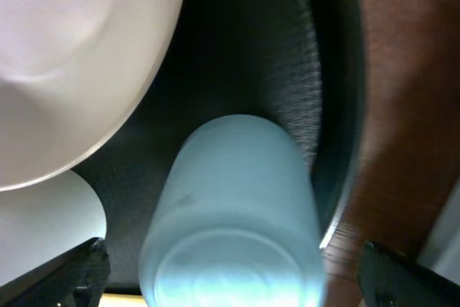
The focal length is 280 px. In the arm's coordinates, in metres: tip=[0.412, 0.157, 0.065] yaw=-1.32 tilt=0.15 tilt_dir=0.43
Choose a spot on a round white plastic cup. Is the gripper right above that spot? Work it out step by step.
Round white plastic cup: pixel (230, 252)
Spot straight below the gripper: (232, 254)
Offset right in the picture ≈ 0.000 m
Offset up in the picture ≈ 0.013 m
Picture right, in the arm's axes = (cos(yaw), sin(yaw)) = (cos(-1.32), sin(-1.32)) = (0.248, -0.969)
Picture up, in the arm's axes = (-sin(yaw), cos(yaw)) = (0.969, 0.248)
Move = offset right · picture right + offset up · picture up = 0.000 · (0.248, -0.969) + 0.013 · (0.969, 0.248) = (0.013, 0.003) m
Target = tip + move = (0.412, 0.157) + (0.013, 0.003) = (0.425, 0.160) m
Distance to move = √(0.013² + 0.003²) = 0.013 m
Lined up (within 0.02 m)? 0.013 < 0.02, so yes
